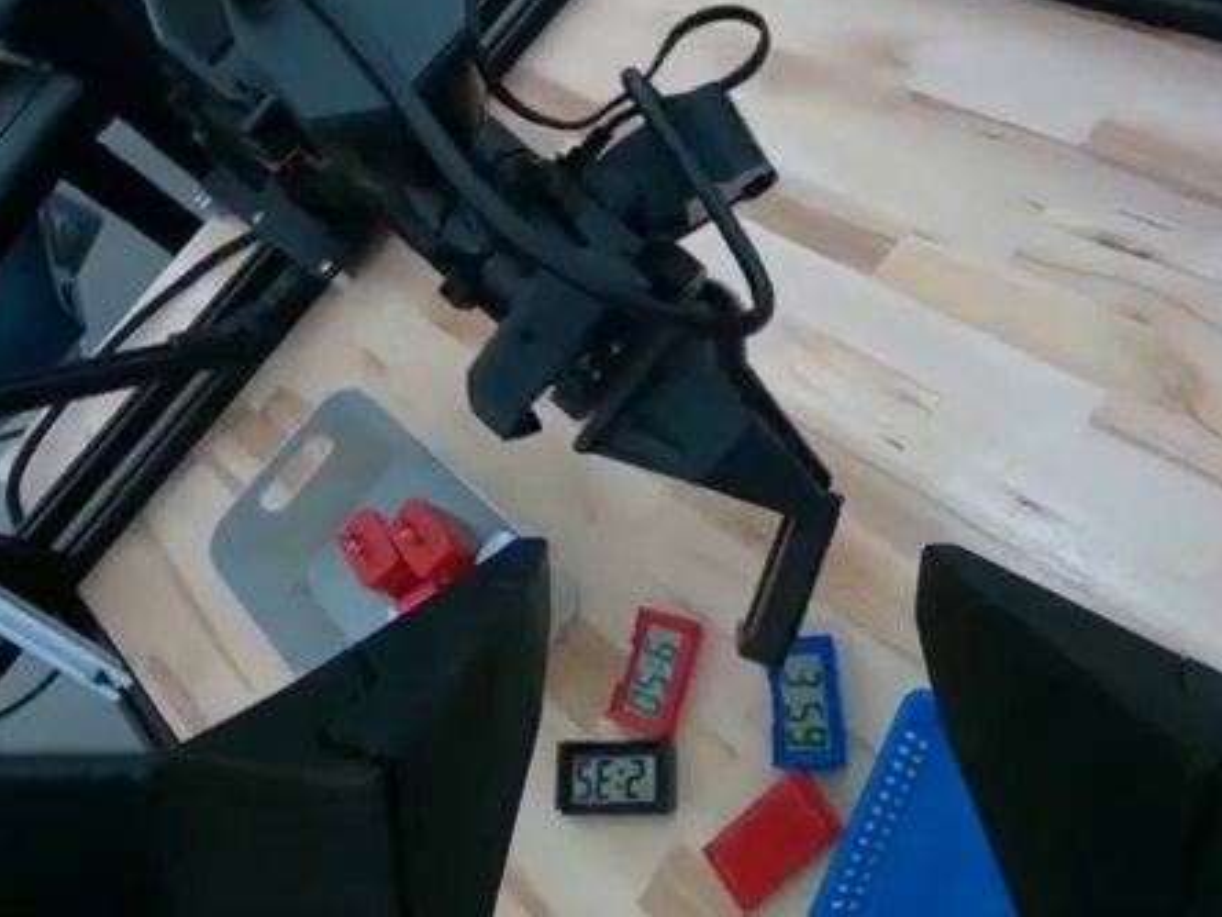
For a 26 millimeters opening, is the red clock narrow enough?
no
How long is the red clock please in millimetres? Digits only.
66
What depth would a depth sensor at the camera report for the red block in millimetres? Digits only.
425
